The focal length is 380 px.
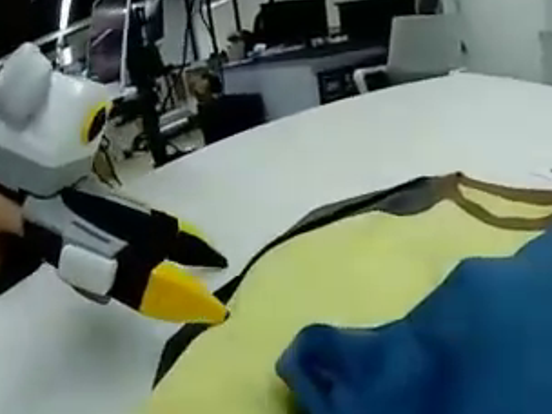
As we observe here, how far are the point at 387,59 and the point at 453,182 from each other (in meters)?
2.121

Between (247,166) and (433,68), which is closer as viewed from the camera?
(247,166)

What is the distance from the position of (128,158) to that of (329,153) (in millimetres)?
4123

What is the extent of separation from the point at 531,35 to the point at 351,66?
1.090m

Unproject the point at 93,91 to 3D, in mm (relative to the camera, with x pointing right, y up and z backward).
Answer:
(-113, 73, -208)

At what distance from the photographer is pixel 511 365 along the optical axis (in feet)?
0.411

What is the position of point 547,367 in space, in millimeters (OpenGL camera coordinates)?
(111, -65, -119)

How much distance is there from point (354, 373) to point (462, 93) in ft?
2.384

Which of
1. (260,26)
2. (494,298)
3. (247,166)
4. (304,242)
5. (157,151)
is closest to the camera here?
(494,298)

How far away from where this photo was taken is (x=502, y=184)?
1.042 feet

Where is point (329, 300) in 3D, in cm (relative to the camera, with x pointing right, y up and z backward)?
(3.1, -5.5, -21.8)

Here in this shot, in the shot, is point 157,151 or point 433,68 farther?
point 433,68

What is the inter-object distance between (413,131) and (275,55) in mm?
2327

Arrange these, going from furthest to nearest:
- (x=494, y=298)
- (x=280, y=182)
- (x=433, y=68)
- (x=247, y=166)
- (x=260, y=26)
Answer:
1. (x=260, y=26)
2. (x=433, y=68)
3. (x=247, y=166)
4. (x=280, y=182)
5. (x=494, y=298)

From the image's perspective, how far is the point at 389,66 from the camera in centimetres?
211.9

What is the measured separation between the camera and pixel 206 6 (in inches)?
214.87

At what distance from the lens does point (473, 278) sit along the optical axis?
181mm

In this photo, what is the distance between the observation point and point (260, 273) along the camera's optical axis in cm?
24.4

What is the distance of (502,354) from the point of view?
5.18 inches

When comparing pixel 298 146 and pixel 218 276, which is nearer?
pixel 218 276

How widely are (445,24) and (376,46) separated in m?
0.457

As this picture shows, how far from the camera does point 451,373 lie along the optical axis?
137mm

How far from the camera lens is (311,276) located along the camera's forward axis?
0.238 metres
